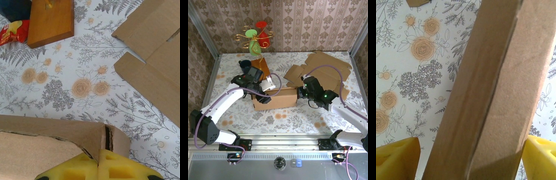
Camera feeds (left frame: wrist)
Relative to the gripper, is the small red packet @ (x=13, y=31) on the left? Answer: yes
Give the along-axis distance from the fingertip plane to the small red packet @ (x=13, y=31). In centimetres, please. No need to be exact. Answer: 36 centimetres
